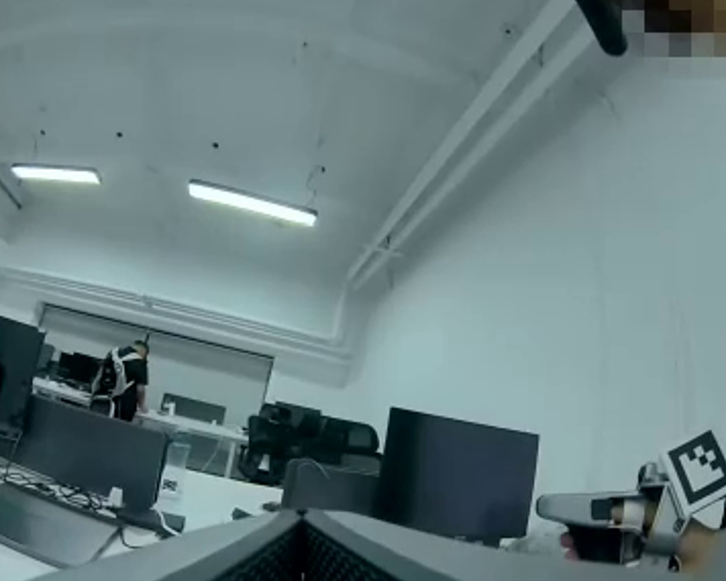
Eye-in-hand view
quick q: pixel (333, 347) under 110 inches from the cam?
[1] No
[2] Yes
1
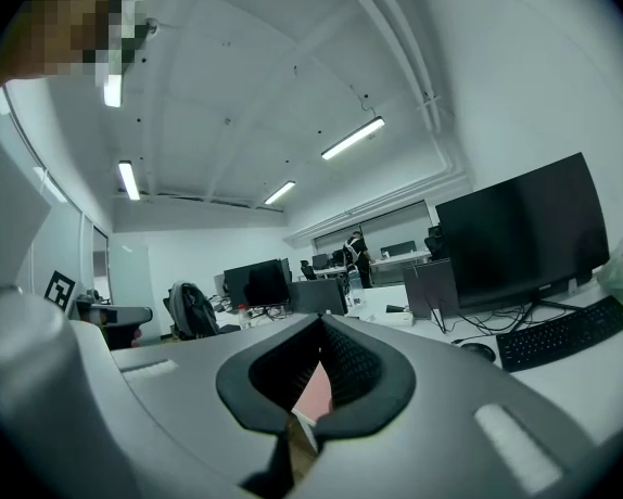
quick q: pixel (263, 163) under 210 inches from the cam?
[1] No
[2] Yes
2
